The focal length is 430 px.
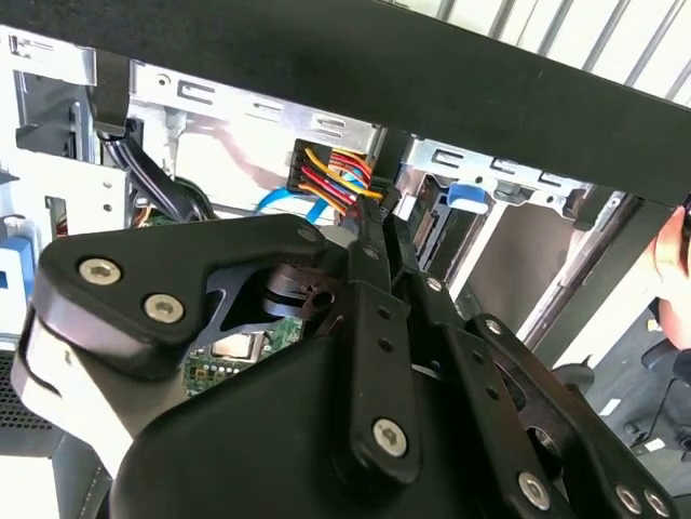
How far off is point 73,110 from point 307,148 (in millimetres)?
104

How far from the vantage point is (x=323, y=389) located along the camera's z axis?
0.257ft

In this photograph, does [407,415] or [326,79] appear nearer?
[407,415]

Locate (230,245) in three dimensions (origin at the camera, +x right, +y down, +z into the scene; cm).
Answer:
(-2.6, -0.2, 9.6)

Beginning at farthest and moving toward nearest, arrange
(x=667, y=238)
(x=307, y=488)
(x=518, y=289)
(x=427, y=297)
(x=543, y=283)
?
1. (x=667, y=238)
2. (x=518, y=289)
3. (x=543, y=283)
4. (x=427, y=297)
5. (x=307, y=488)

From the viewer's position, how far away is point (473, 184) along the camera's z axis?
0.586 ft

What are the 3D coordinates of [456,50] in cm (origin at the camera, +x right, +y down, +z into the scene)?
(3.5, -6.5, 13.4)

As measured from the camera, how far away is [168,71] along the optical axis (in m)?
0.133

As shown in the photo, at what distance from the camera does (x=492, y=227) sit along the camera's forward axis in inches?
7.75

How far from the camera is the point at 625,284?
446mm

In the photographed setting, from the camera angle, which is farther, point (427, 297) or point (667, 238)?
point (667, 238)

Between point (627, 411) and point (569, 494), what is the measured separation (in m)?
2.446

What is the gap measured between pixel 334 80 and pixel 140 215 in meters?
0.220

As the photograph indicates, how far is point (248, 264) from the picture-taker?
0.098m

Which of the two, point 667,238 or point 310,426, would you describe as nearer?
point 310,426

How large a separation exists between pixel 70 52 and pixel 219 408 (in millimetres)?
123

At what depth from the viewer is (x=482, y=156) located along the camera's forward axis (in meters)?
0.161

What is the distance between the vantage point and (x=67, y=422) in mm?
75

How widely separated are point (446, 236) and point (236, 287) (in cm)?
12.4

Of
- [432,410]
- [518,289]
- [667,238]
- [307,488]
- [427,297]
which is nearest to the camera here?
[307,488]

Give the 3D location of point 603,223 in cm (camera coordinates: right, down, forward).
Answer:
(11.3, -1.4, 18.5)

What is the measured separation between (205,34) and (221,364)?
34.8 cm

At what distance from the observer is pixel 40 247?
171mm
